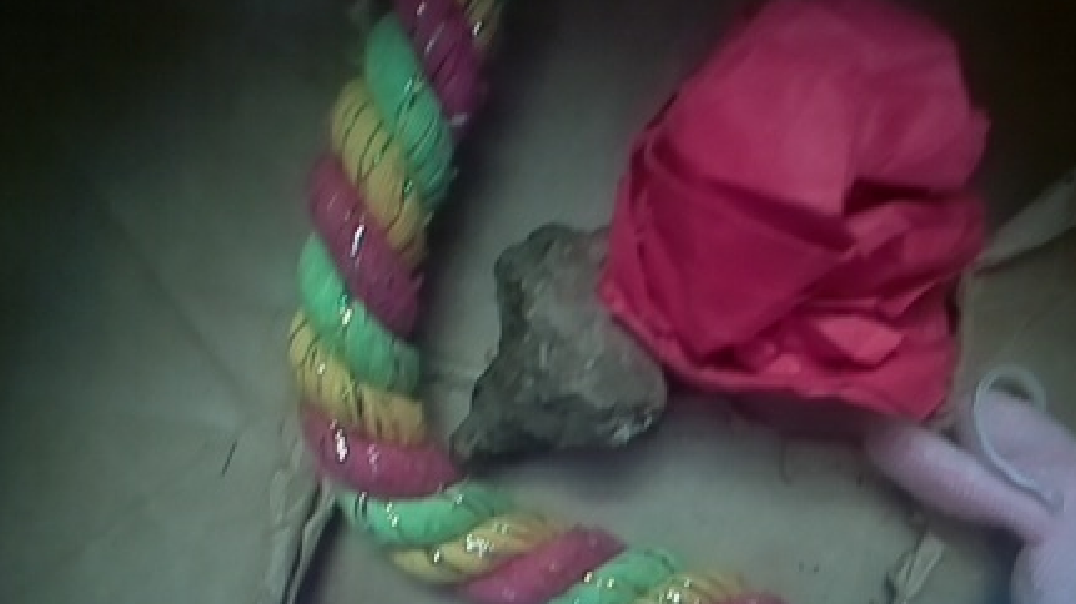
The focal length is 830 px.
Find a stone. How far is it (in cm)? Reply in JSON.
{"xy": [567, 385], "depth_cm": 11.1}
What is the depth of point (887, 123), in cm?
9.5
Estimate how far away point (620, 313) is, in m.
0.11
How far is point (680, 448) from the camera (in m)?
0.14
